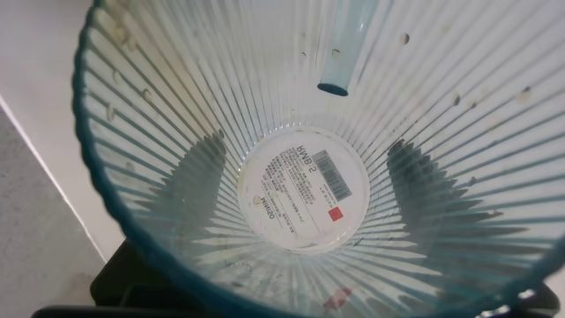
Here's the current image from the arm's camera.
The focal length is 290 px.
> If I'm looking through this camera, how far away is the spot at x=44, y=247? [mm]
Approx. 433 mm
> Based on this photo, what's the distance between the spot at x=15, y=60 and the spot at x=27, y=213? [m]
Approx. 0.222 m
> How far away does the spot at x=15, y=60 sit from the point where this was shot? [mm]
Approx. 242 mm
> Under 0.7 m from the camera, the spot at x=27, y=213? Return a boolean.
True
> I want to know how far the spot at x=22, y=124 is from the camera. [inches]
Approx. 12.0 in
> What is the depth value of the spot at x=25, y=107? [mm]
Approx. 285 mm
